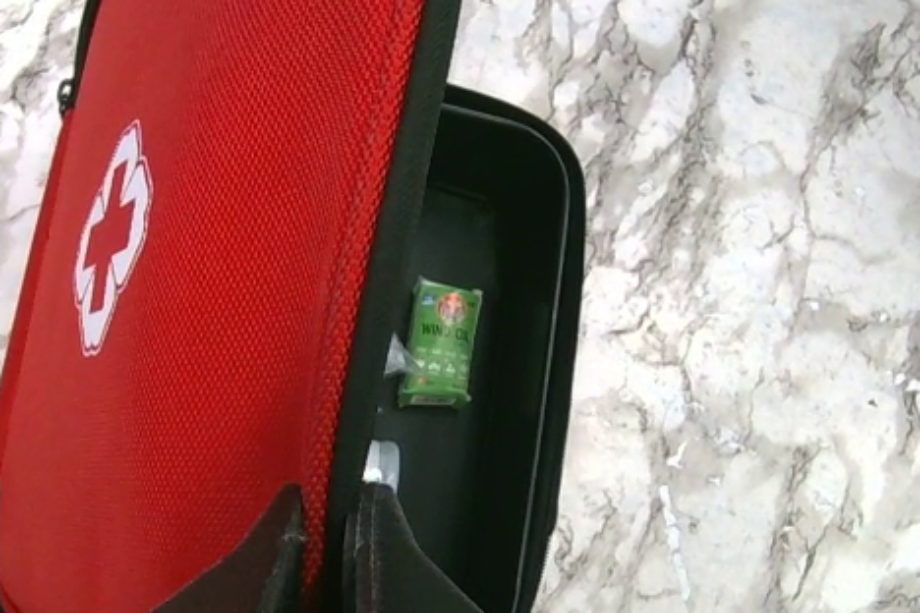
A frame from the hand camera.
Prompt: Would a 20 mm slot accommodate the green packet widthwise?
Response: No.

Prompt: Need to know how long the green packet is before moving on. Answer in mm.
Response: 58 mm.

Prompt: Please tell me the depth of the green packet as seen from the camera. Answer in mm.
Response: 378 mm.

